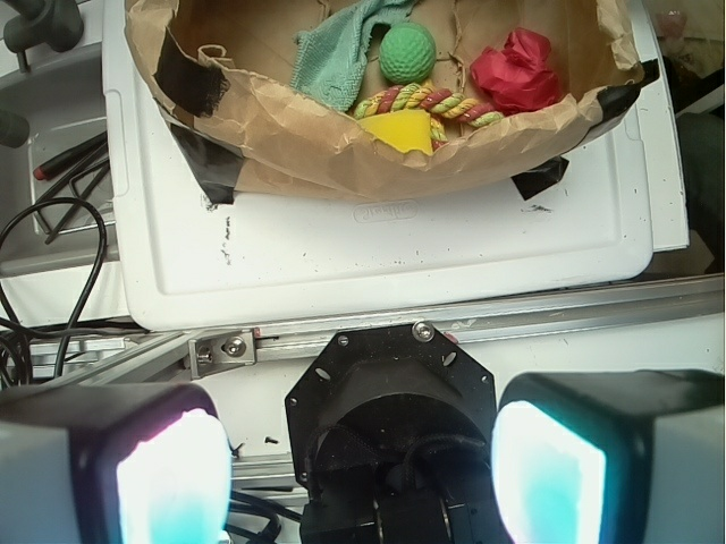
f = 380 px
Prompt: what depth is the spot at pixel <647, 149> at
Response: About 28.2 centimeters.

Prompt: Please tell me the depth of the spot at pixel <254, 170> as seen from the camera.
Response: Somewhere near 22.4 centimeters.

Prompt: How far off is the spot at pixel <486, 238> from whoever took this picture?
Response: Roughly 28.3 centimeters.

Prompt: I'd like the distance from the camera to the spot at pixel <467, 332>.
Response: It's about 28.3 centimeters away.

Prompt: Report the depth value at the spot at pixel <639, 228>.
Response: Roughly 28.1 centimeters.

